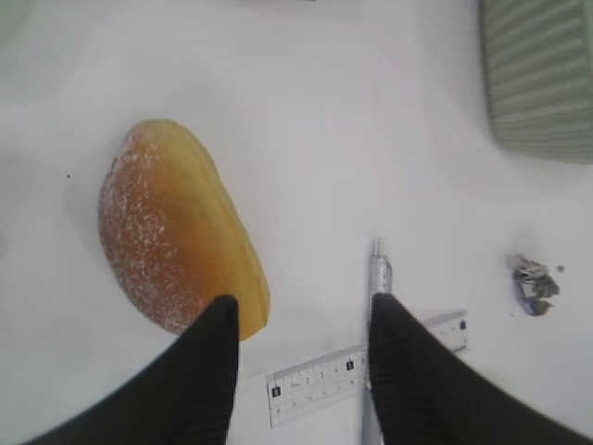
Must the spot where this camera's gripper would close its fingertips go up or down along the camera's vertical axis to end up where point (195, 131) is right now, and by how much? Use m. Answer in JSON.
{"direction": "up", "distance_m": 0.075}

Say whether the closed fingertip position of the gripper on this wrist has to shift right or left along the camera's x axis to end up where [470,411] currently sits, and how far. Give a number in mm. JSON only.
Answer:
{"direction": "right", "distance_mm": 24}

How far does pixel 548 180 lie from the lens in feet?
1.202

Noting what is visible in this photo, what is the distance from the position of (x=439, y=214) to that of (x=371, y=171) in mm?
63

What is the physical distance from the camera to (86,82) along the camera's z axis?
0.240 m

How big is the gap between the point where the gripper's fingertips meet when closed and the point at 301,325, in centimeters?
16.8

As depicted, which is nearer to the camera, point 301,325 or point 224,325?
point 224,325

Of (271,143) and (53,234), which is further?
(271,143)

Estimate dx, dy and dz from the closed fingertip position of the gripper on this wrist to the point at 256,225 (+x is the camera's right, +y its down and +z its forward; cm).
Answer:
(-2.7, -2.0, 15.3)

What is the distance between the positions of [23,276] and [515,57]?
310 millimetres

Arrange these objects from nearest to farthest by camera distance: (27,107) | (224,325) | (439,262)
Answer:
(224,325) → (27,107) → (439,262)

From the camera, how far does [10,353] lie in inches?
8.84

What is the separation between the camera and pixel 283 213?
28.0 centimetres

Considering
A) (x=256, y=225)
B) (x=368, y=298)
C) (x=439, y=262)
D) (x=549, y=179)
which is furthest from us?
(x=549, y=179)

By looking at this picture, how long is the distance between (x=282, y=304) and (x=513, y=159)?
21.3cm

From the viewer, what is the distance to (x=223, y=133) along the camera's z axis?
267 mm

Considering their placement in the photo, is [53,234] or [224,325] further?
[53,234]

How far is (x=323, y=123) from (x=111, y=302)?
6.41 inches

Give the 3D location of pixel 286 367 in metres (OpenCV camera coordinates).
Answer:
(-0.006, 0.098, 0.279)

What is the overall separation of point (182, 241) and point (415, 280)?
185mm

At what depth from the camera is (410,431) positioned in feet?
0.282

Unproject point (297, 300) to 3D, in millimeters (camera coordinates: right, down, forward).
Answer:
(0, 58, 283)

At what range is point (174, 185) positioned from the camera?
19.0 centimetres

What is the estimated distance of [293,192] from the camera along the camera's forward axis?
28.3 cm

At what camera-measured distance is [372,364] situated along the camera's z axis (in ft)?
0.380

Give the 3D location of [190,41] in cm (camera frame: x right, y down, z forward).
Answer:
(-6.1, -9.4, 26.1)

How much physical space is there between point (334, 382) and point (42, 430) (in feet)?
0.537
